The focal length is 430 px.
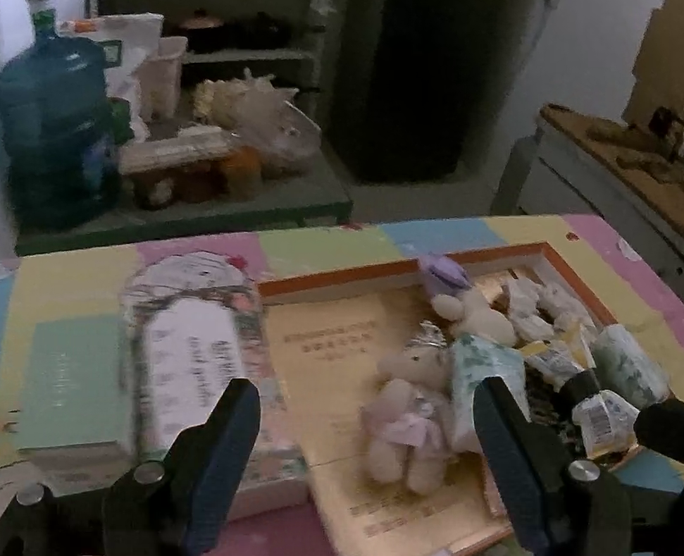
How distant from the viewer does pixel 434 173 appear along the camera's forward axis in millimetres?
2116

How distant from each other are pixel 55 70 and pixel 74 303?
609 mm

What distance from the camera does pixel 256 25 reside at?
5.338ft

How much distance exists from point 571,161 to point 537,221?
0.672 meters

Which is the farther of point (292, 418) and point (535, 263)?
point (535, 263)

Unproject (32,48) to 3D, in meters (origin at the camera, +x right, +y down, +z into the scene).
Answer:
(-0.627, -0.449, 0.606)

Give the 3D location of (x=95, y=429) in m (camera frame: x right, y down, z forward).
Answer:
(-0.125, 0.076, 0.184)

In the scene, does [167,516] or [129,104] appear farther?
[129,104]

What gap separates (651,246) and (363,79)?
4.484ft

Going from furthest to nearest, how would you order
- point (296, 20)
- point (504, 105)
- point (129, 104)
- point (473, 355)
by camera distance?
point (504, 105) → point (296, 20) → point (129, 104) → point (473, 355)

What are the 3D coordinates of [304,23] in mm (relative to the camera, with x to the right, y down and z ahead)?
(-184, -1139, 1705)

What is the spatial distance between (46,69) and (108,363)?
745mm

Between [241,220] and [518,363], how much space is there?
759mm

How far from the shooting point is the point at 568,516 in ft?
0.215

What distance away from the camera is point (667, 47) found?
1.010 metres

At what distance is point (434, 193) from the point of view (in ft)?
6.709

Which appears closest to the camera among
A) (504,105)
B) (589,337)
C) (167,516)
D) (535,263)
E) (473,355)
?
(167,516)

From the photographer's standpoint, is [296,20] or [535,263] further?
[296,20]

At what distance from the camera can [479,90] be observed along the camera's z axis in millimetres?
1848

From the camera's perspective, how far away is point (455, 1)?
1.494 meters

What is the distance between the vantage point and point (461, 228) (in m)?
0.467

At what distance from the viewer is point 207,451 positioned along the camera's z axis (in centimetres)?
8.6

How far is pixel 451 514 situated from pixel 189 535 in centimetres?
21.6
